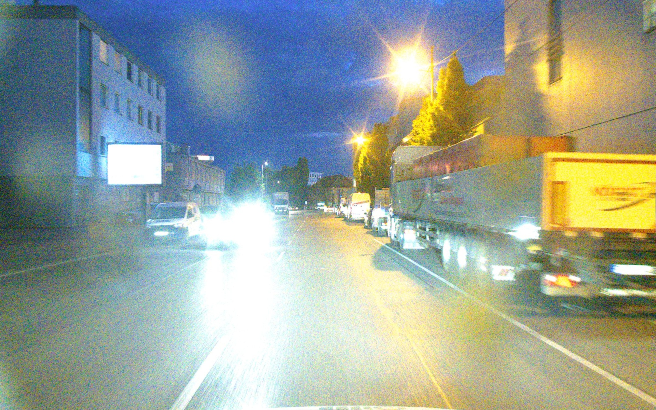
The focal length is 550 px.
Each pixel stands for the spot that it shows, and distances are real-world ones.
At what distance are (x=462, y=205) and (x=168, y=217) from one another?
16.0 m

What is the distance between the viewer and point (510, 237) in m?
9.51

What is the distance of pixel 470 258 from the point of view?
10894 millimetres

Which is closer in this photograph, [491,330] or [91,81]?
[491,330]

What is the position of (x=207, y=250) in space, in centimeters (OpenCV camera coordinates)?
(-437, 163, 1915)

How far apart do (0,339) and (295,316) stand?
141 inches

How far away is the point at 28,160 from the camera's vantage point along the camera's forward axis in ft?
112

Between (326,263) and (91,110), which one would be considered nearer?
(326,263)

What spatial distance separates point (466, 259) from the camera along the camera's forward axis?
1151 cm

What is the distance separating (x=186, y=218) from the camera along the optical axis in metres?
24.5

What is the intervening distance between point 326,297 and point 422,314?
190cm

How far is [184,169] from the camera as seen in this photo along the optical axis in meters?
62.3

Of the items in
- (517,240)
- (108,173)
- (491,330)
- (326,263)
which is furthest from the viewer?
(108,173)

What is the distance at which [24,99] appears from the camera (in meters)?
34.2

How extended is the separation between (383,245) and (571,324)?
533 inches

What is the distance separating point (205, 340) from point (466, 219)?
6.36 meters

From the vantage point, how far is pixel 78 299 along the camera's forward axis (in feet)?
30.8

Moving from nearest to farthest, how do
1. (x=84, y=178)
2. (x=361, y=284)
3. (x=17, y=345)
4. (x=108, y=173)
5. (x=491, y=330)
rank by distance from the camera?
(x=17, y=345) < (x=491, y=330) < (x=361, y=284) < (x=84, y=178) < (x=108, y=173)

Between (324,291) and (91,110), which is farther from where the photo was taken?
(91,110)

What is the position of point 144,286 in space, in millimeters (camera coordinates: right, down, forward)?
(-3630, 1553, 10594)

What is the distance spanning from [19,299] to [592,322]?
30.5ft

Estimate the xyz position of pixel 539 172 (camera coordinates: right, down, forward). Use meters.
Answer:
(2.78, -0.38, 7.46)

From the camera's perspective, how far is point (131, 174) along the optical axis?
3703 centimetres
